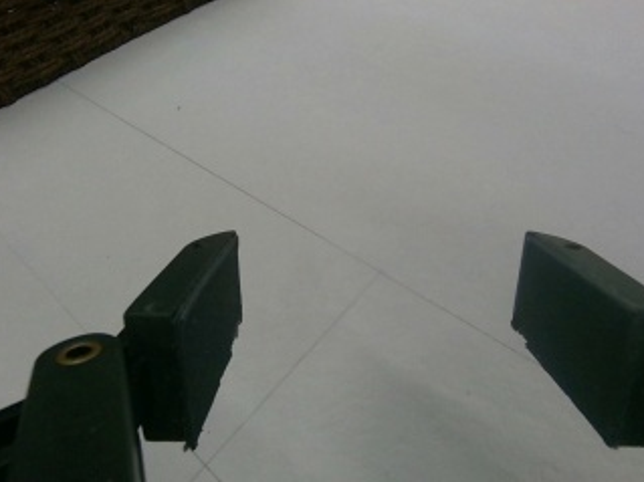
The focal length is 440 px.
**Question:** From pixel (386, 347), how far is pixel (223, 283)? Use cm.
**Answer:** approximately 8.6 centimetres

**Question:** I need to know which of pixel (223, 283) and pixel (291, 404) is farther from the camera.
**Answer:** pixel (291, 404)

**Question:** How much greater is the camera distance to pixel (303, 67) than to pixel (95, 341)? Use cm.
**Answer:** approximately 21.9 centimetres

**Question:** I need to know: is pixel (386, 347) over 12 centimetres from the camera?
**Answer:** yes

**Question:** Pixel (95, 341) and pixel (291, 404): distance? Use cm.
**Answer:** approximately 9.4 centimetres

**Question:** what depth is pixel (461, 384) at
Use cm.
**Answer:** approximately 14.5 centimetres

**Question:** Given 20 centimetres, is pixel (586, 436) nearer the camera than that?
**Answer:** yes

